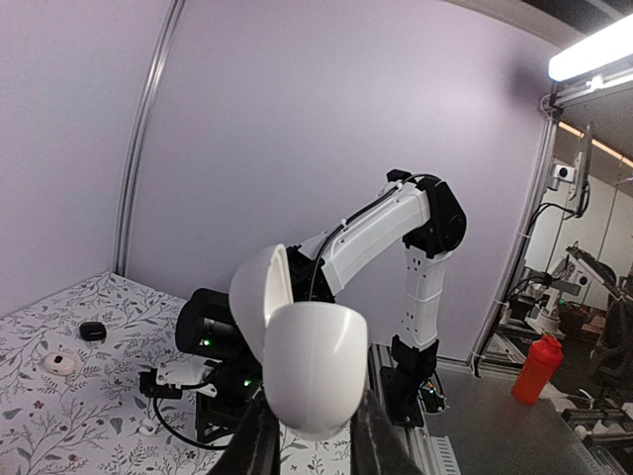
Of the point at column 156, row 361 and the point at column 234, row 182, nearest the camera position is the point at column 156, row 361.
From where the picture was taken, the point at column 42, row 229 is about 54.0 centimetres away.
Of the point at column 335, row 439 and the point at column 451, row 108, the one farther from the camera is the point at column 451, row 108.
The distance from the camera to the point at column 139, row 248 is 85.4 centimetres.
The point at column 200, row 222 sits 82.5 centimetres from the camera.
